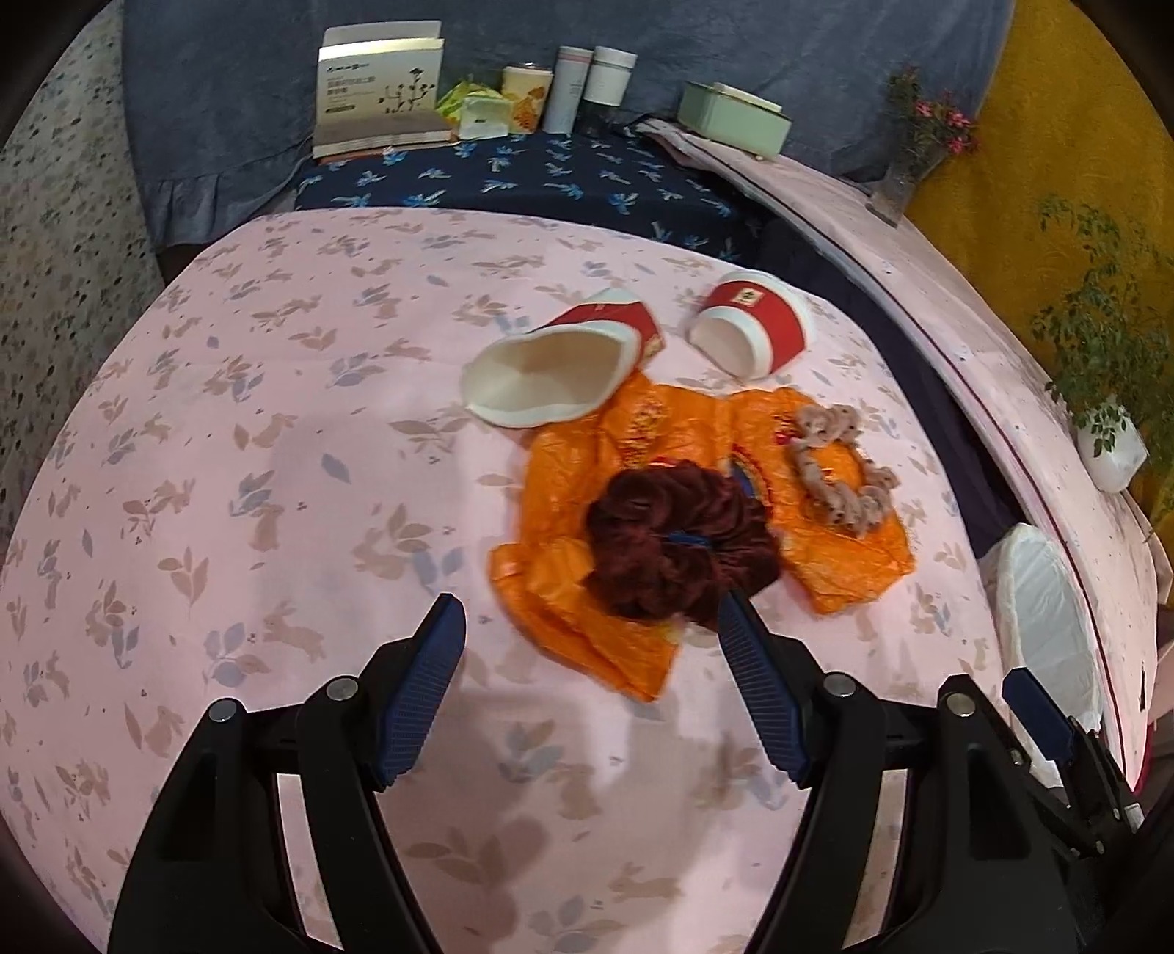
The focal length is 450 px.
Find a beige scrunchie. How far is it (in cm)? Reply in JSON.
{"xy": [841, 470], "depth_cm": 22.0}
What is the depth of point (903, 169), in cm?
69.5
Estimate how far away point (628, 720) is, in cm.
15.2
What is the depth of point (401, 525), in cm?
17.5
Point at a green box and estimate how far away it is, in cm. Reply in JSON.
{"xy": [734, 117], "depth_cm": 59.9}
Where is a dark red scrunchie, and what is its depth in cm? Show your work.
Position in the image: (675, 545)
Edges: (674, 616), (693, 462)
Size in pixels = sqrt((693 - 674)**2 + (616 - 462)**2) = 155 px
Actual size ~ 5.9 cm
Distance = focal length * actual size / size in pixels = 450 * 5.9 / 155 = 17.1 cm
